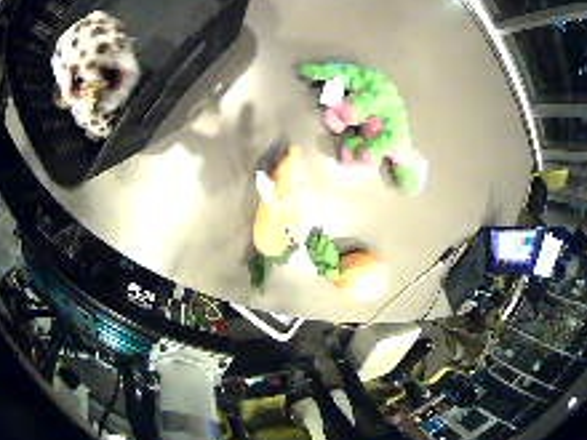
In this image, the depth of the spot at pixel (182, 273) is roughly 13 in.
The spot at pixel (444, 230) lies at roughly 19 in from the camera.
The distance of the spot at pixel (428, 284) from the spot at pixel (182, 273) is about 25 in.
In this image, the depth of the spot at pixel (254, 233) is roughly 11 in.
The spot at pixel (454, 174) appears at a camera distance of 16 in.
